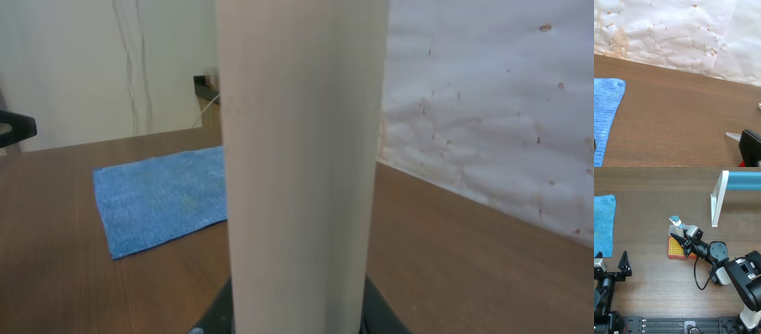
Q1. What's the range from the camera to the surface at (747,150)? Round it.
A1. I'd estimate 0.09 m.

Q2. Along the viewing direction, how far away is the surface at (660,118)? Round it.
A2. I'd estimate 0.36 m.

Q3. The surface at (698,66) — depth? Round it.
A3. Approximately 0.66 m.

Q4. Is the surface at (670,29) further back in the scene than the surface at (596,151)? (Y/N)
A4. Y

